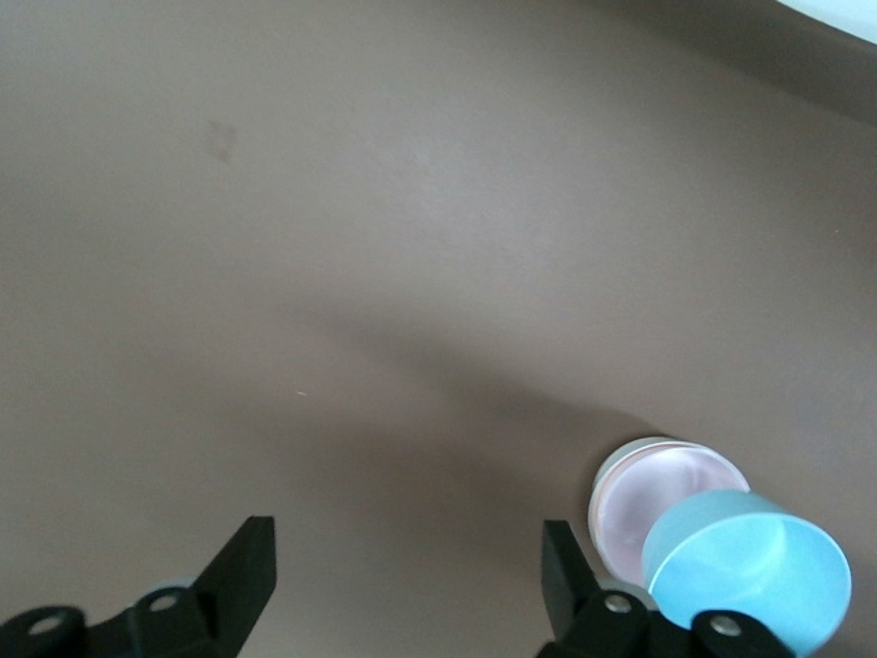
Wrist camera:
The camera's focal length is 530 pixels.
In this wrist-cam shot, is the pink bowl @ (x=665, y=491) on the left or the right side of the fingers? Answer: right
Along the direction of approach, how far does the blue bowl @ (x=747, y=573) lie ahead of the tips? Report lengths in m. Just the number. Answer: 0.160
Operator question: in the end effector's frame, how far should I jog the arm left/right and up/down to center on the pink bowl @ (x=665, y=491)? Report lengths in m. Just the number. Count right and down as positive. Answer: 0.188, 0.085
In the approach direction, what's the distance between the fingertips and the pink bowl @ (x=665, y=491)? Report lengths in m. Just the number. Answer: 0.252
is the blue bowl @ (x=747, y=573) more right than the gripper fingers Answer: yes
